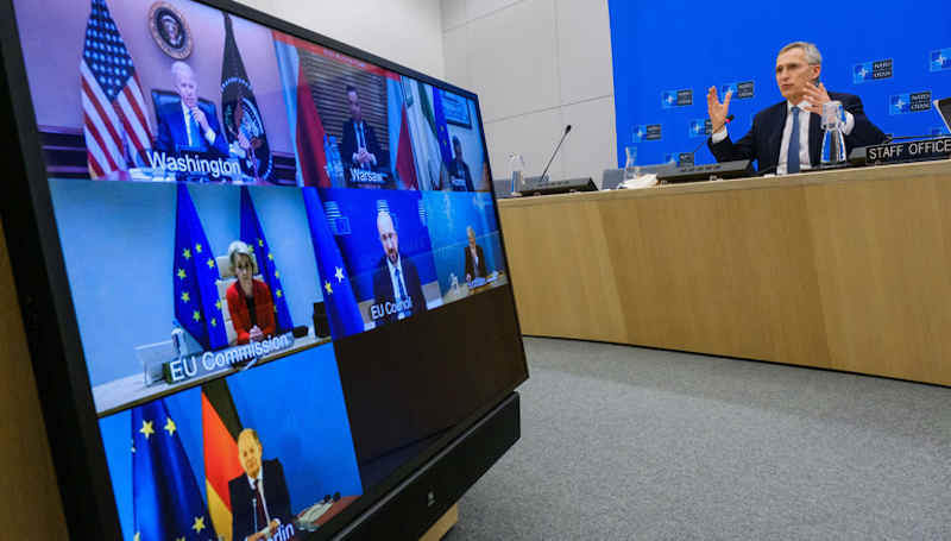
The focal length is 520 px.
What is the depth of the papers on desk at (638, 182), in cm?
261.3
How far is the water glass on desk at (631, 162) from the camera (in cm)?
297.9
